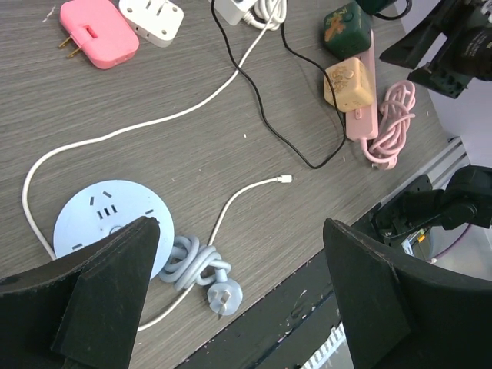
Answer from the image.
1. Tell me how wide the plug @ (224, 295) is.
About 1.4 in, judging by the image.
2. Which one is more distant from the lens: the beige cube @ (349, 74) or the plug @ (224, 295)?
The beige cube lies farther out.
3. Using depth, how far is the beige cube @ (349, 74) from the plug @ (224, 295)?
My estimate is 13.7 in.
